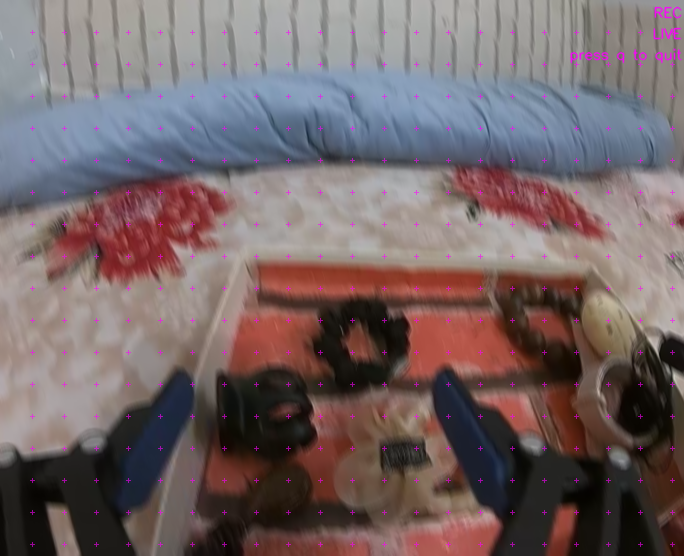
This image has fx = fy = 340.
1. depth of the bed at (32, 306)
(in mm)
about 227 mm
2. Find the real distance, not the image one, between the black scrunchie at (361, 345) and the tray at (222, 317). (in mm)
about 92 mm
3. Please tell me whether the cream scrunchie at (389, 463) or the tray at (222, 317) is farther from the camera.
the tray
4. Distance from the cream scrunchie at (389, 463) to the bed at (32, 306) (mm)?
about 331 mm
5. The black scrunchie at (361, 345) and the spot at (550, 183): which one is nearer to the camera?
the black scrunchie at (361, 345)
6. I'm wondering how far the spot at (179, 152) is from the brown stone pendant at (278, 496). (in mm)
about 486 mm
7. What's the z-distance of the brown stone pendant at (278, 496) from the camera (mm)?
about 133 mm
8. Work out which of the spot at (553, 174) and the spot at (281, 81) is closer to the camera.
the spot at (281, 81)
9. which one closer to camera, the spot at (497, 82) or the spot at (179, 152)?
the spot at (179, 152)
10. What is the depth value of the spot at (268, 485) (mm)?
about 136 mm
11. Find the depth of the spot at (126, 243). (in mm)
about 322 mm
